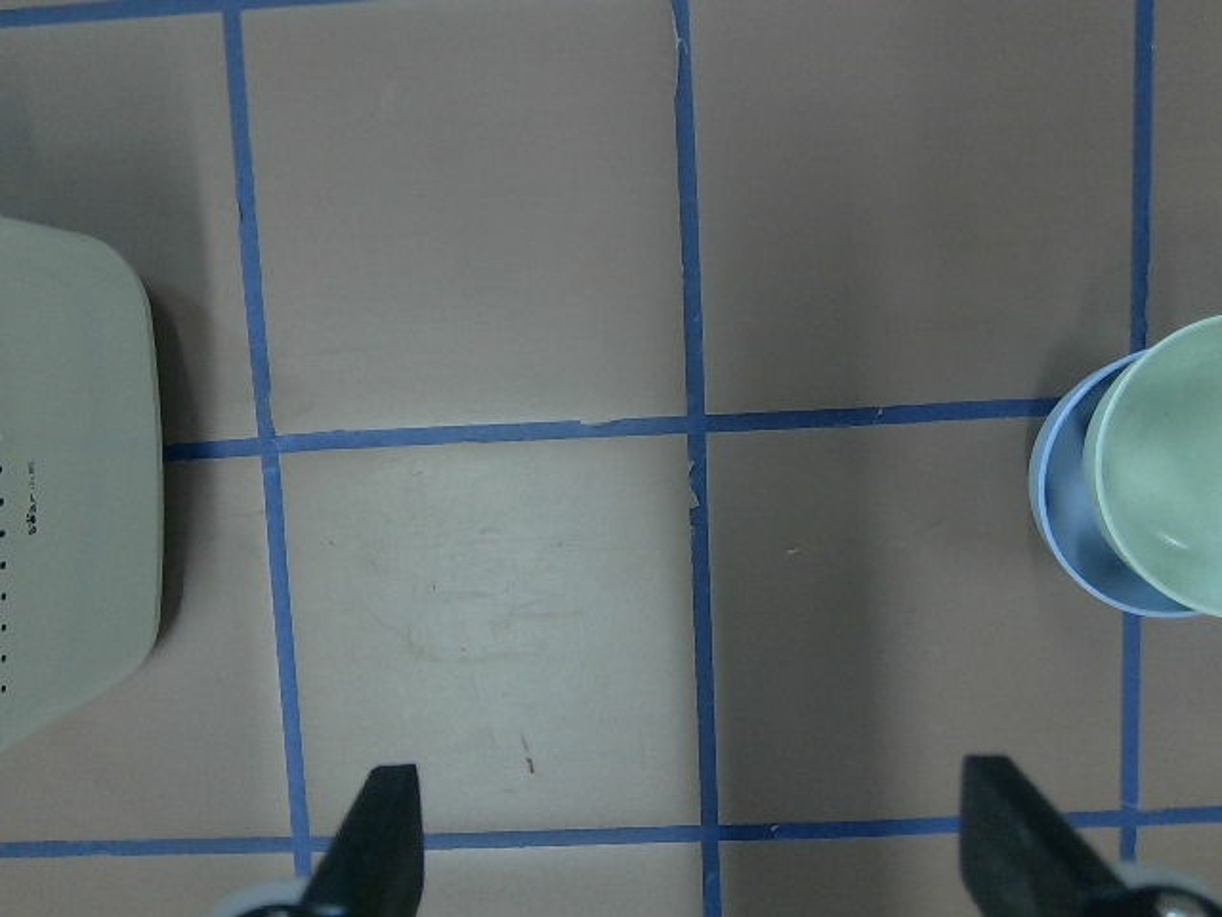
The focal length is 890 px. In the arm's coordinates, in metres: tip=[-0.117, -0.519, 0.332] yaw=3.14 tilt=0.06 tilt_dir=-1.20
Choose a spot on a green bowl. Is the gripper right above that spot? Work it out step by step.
Green bowl: pixel (1152, 459)
Spot straight below the gripper: (657, 531)
Offset right in the image ≈ 0.265 m
Offset up in the image ≈ 0.035 m
Image right, in the arm's axes = (cos(yaw), sin(yaw)) = (cos(3.14), sin(3.14)) = (-1.000, 0.002)
Image up, in the arm's axes = (-sin(yaw), cos(yaw)) = (-0.002, -1.000)
Move = offset right × image right + offset up × image up = 0.265 × (-1.000, 0.002) + 0.035 × (-0.002, -1.000) = (-0.265, -0.034) m
New position = tip + move = (-0.117, -0.519) + (-0.265, -0.034) = (-0.382, -0.553) m
Distance to move = √((-0.265)² + (-0.034)²) = 0.267 m
Lined up (within 0.02 m)? 0.267 ≥ 0.02, so no
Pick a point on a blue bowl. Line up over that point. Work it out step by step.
Blue bowl: pixel (1058, 488)
Spot straight below the gripper: (657, 531)
Offset right in the image ≈ 0.200 m
Offset up in the image ≈ 0.024 m
Image right, in the arm's axes = (cos(yaw), sin(yaw)) = (cos(3.14), sin(3.14)) = (-1.000, 0.002)
Image up, in the arm's axes = (-sin(yaw), cos(yaw)) = (-0.002, -1.000)
Move = offset right × image right + offset up × image up = 0.200 × (-1.000, 0.002) + 0.024 × (-0.002, -1.000) = (-0.200, -0.024) m
New position = tip + move = (-0.117, -0.519) + (-0.200, -0.024) = (-0.317, -0.543) m
Distance to move = √((-0.200)² + (-0.024)²) = 0.201 m
Lined up before the move (within 0.02 m)? 0.201 ≥ 0.02, so no
